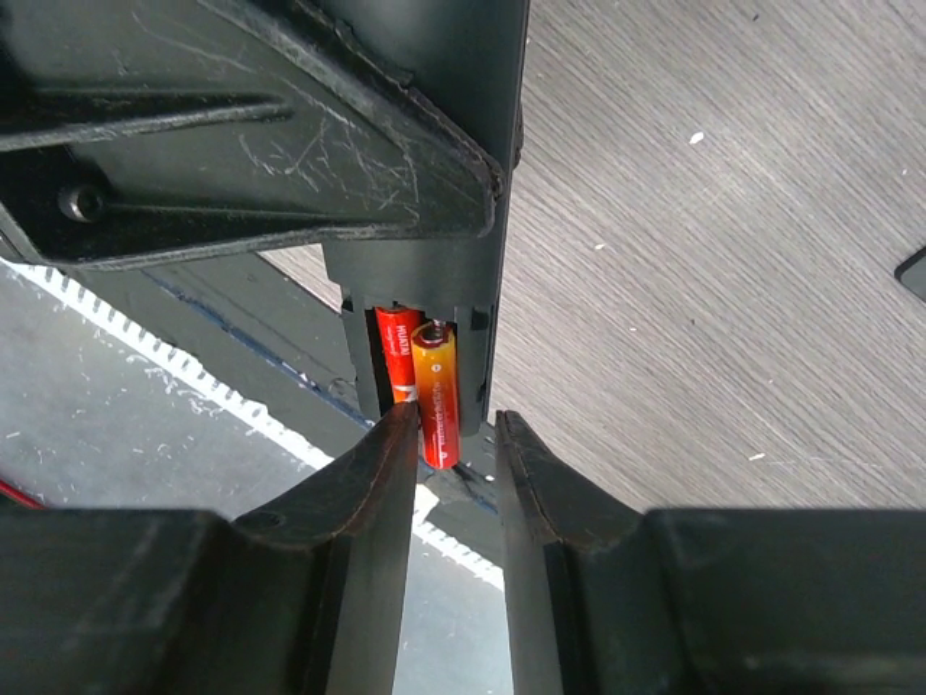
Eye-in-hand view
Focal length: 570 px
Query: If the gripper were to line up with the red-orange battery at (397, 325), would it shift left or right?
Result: left
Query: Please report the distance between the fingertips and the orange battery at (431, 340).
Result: approximately 0.028 meters
